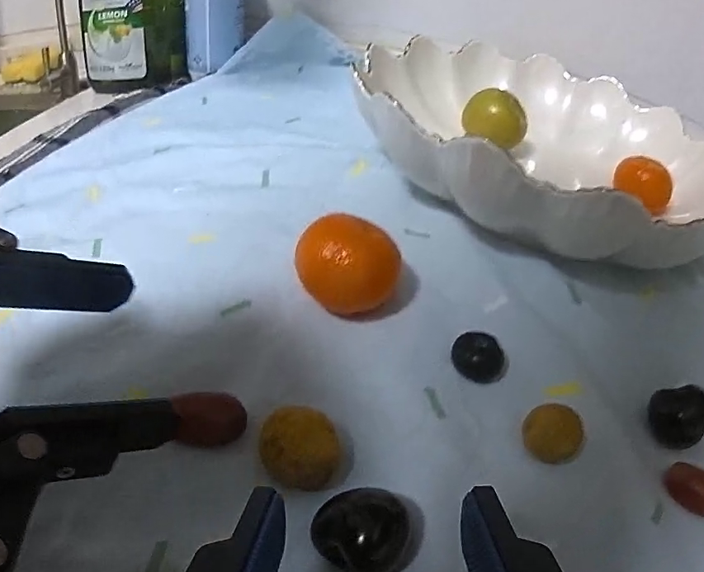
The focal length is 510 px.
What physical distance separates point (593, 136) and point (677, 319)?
0.21 m

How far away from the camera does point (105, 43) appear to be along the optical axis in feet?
1.43

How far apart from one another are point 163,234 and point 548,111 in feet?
1.08

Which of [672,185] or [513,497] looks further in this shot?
[672,185]

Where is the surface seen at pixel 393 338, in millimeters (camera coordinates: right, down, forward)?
(17, 22, 210)

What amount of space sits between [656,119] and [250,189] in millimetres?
333

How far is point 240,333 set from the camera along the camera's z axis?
206mm

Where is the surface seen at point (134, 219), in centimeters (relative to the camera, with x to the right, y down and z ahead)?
(-12.2, -4.1, 26.9)

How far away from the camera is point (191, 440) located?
0.531 feet

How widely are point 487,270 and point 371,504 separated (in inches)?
6.03

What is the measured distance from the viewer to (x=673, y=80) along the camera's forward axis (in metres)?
0.38

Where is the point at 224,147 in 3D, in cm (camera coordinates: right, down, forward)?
(-9.0, -10.0, 34.5)

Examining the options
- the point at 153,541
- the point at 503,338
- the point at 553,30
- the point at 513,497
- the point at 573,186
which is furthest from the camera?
the point at 553,30

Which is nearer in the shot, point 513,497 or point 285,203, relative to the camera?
point 513,497

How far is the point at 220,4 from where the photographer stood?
43.1 centimetres

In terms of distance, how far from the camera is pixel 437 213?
0.29 metres

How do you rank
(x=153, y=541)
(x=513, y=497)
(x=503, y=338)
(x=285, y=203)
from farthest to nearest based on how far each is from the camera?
(x=285, y=203)
(x=503, y=338)
(x=513, y=497)
(x=153, y=541)

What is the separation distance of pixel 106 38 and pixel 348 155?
1.024ft

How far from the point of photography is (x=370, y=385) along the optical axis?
19.0 cm

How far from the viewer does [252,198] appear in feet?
0.95

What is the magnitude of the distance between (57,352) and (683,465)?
0.858 feet

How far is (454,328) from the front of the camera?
217mm

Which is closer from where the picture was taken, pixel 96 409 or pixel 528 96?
pixel 96 409
